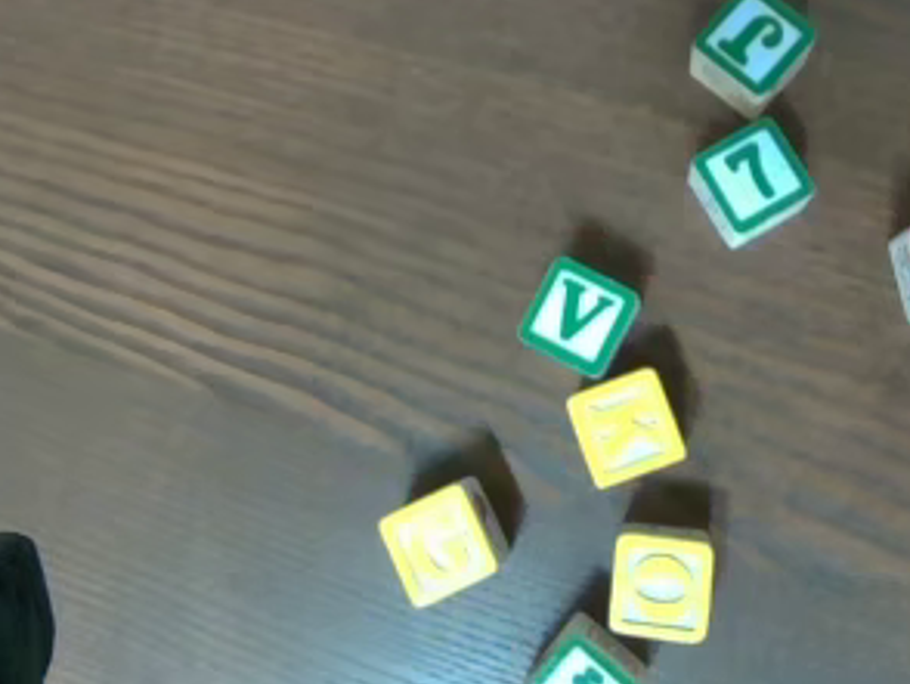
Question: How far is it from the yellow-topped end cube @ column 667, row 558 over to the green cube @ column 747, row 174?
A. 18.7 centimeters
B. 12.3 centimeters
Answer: B

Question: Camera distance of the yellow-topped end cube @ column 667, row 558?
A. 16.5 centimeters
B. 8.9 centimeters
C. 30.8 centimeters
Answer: C

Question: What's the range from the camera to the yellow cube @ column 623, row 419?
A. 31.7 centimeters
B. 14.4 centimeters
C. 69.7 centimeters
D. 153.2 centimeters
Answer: A

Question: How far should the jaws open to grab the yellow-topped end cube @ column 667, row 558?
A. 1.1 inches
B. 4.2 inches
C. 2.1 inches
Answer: A

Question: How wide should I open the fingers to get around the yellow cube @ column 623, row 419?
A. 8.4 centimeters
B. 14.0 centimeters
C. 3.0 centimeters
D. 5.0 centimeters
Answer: C

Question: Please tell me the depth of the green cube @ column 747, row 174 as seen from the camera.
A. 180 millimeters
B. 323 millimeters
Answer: B

